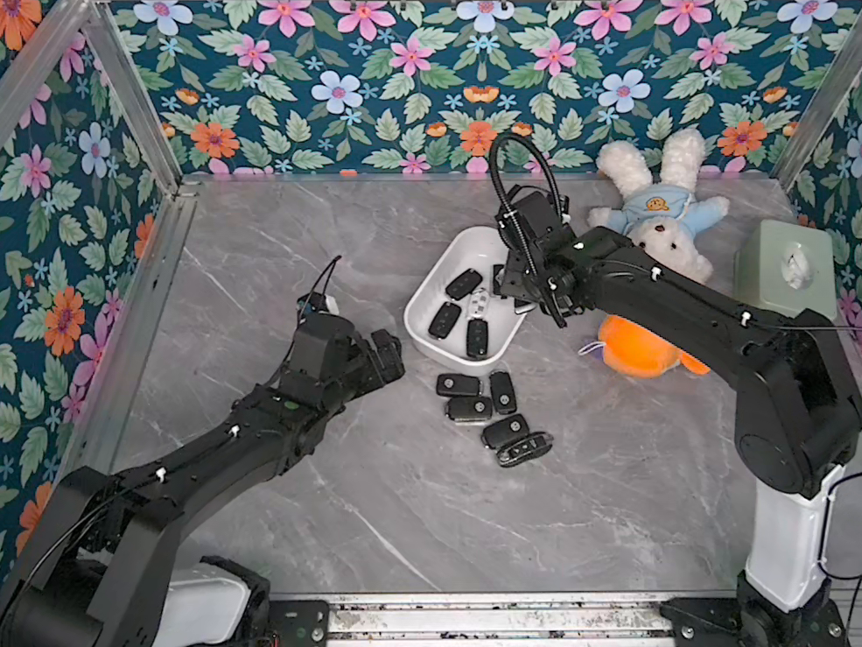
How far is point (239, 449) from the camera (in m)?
0.565
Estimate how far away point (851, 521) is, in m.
0.833
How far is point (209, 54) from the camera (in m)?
1.053
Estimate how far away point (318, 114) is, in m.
1.154
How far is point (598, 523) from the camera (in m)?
0.838
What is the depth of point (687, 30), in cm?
102.7
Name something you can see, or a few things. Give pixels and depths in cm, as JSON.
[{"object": "black car key below", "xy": [460, 406], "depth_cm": 92.4}, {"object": "aluminium front rail", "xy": [379, 634], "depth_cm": 76.6}, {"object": "black car key", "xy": [452, 383], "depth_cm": 94.0}, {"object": "black car key", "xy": [513, 428], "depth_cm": 90.4}, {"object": "black key with chrome trim", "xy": [530, 446], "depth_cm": 88.3}]
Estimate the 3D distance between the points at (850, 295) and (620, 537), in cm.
60.1
